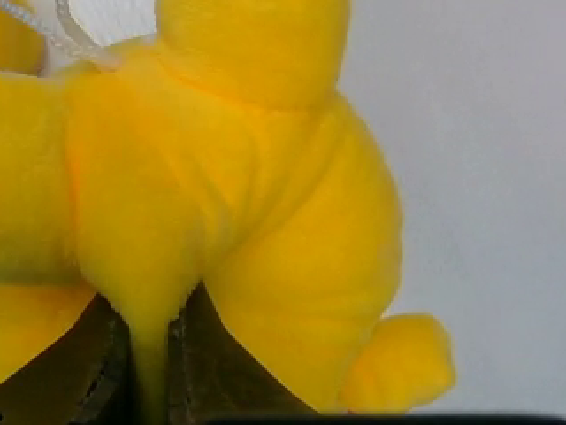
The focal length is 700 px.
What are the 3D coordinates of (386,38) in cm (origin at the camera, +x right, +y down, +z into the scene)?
(4.4, -7.6, 31.2)

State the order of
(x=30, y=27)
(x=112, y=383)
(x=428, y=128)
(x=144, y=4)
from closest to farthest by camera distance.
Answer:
(x=112, y=383)
(x=30, y=27)
(x=144, y=4)
(x=428, y=128)

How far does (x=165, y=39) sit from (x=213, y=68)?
0.011m

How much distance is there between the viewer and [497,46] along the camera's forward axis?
1.052ft

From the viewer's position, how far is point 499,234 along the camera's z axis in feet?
1.059

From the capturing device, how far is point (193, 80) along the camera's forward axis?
0.132 m

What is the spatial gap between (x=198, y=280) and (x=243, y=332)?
0.020m

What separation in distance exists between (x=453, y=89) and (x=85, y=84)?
0.725 ft

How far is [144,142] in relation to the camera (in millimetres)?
126

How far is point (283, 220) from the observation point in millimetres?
145

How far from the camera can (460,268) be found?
320mm

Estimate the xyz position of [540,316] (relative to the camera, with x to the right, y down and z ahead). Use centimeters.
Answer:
(11.2, 4.5, 32.7)

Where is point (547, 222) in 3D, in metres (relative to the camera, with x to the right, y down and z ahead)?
(0.115, 0.004, 0.326)

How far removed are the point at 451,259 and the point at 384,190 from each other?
0.542 ft

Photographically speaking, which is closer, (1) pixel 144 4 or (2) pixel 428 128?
(1) pixel 144 4

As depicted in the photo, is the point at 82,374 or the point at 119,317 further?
the point at 119,317

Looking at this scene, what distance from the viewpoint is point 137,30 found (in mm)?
294

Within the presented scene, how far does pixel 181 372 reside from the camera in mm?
88

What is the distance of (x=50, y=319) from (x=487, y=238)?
0.231 metres

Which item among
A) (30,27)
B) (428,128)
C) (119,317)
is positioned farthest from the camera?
(428,128)

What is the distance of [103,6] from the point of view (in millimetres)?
291

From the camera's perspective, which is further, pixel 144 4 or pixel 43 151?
pixel 144 4

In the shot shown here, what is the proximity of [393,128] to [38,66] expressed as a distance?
0.502ft
